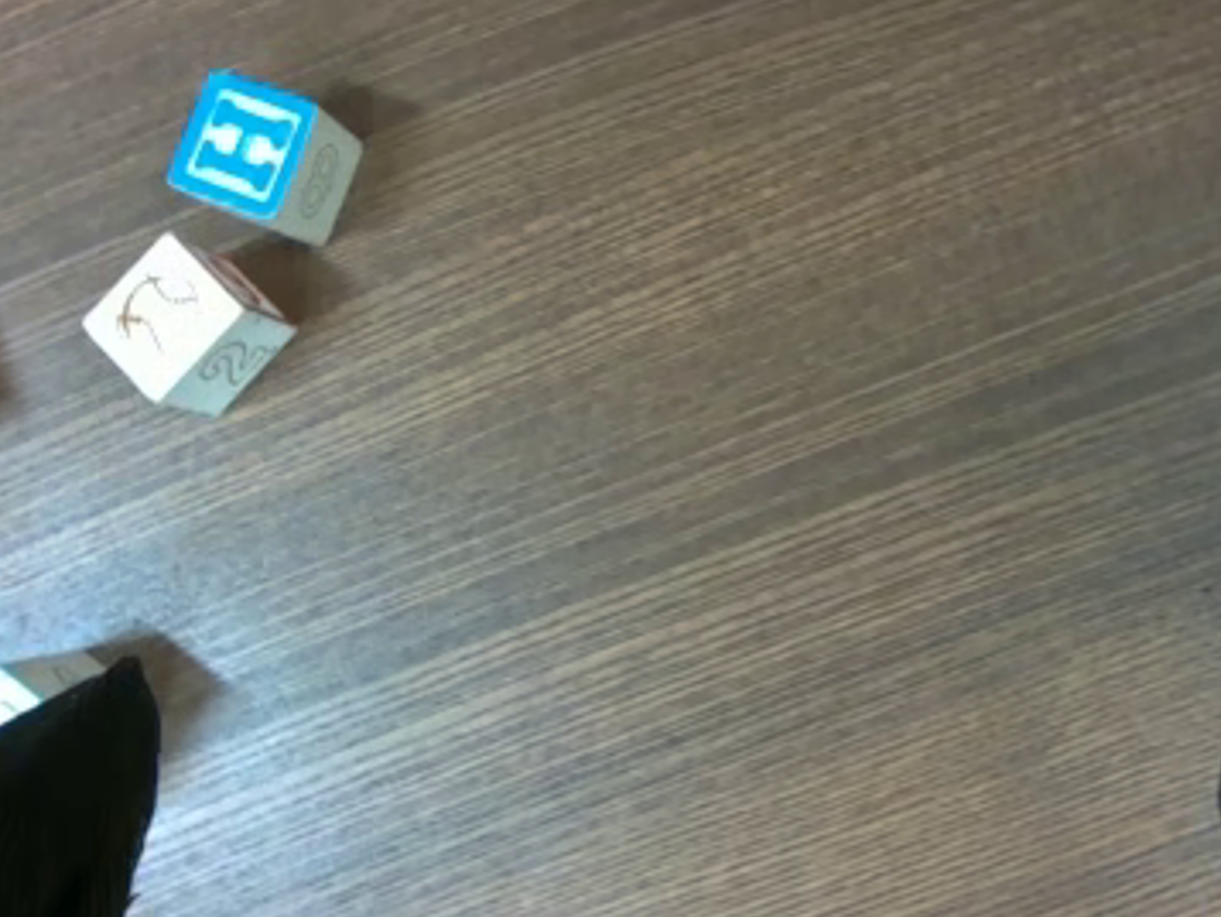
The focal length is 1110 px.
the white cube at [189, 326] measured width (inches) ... 1.4
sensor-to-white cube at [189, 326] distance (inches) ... 10.2
